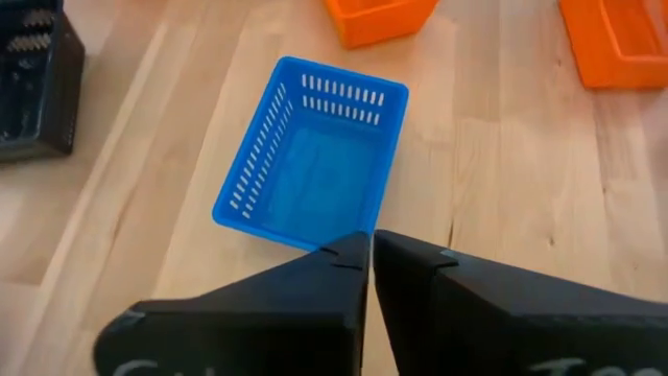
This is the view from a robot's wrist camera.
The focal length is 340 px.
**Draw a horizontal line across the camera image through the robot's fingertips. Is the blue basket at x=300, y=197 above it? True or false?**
True.

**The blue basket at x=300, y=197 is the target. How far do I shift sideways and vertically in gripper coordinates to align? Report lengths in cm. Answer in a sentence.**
To line the gripper up with the blue basket at x=300, y=197 in its own frame, it should move 4.4 cm to the left and 5.5 cm down.

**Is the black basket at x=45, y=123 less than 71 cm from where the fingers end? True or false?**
True

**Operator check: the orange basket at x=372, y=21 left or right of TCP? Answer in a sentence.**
In the photo, the orange basket at x=372, y=21 is found to the right of the gripper.

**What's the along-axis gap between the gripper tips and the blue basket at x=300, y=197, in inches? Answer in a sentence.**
For the fingertips to be even with the blue basket at x=300, y=197, the arm must advance 7.5 in.

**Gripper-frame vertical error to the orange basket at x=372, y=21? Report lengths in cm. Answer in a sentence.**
The TCP, moving up or down in the end effector's frame to center on the orange basket at x=372, y=21, needs to go 10.0 cm up.

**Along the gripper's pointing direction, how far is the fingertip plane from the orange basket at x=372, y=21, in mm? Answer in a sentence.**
In the gripper's forward direction, the gap from the tips to the orange basket at x=372, y=21 measures 283 mm.

